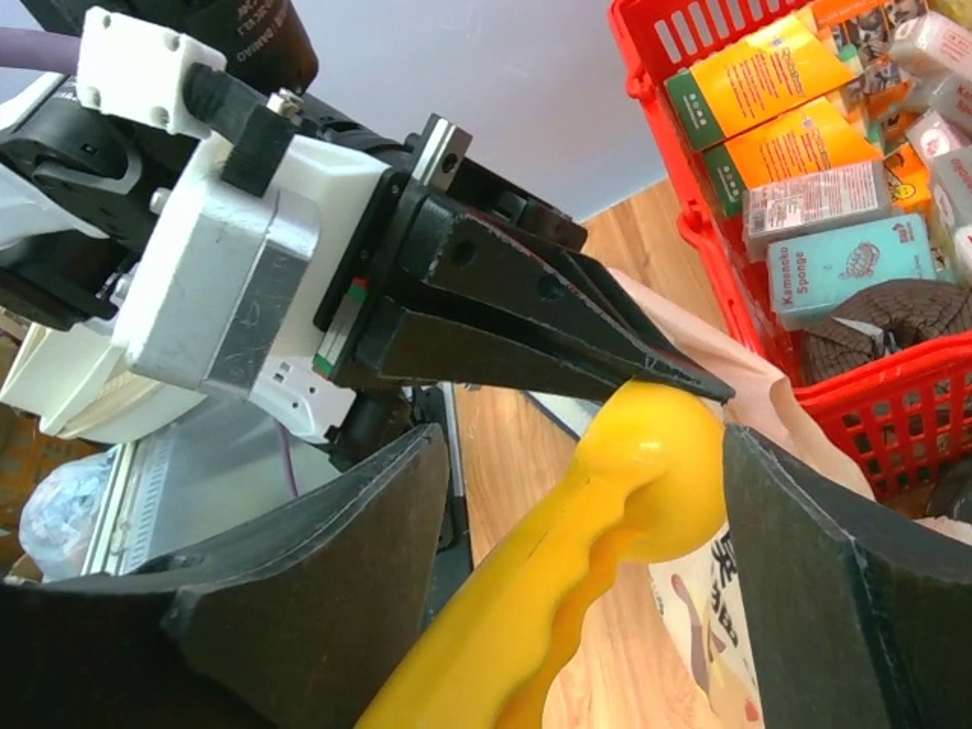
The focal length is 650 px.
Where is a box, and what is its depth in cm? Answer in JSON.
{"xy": [772, 72], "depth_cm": 52.7}
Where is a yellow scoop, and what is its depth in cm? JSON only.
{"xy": [632, 508], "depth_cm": 18.4}
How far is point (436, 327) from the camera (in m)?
0.179
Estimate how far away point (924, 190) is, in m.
0.502
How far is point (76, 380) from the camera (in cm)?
82.8
